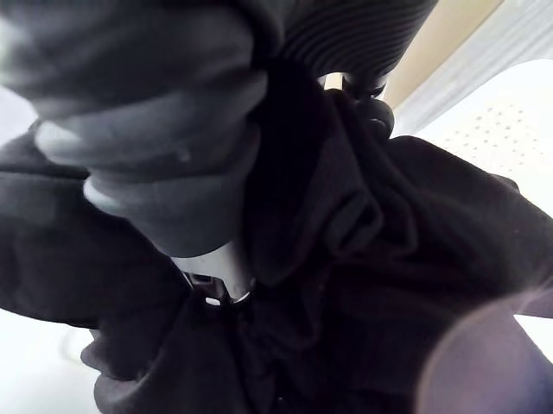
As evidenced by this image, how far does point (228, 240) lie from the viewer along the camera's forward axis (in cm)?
7.2

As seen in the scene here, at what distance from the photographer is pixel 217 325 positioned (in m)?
0.084

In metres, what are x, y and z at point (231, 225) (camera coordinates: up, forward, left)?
(-0.002, 0.070, 0.010)

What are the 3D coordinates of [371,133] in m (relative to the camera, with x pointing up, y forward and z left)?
(0.026, 0.080, -0.032)

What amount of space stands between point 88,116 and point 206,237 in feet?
0.118

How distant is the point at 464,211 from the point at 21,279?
135 millimetres

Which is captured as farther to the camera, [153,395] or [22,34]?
[153,395]

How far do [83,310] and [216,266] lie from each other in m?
0.047

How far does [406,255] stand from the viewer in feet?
0.258

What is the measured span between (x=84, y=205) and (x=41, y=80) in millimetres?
40

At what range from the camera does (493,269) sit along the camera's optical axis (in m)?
0.077

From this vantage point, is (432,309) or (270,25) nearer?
(270,25)

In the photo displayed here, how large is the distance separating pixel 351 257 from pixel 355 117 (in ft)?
0.127

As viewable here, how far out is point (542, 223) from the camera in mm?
80

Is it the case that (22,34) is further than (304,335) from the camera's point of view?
No

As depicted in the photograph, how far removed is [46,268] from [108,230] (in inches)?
0.90

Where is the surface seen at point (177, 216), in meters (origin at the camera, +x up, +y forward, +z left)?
(0.000, 0.061, 0.022)

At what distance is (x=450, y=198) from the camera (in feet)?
0.261

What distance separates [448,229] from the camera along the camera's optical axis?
7.7cm

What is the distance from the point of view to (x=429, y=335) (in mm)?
74

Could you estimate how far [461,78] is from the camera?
0.791ft
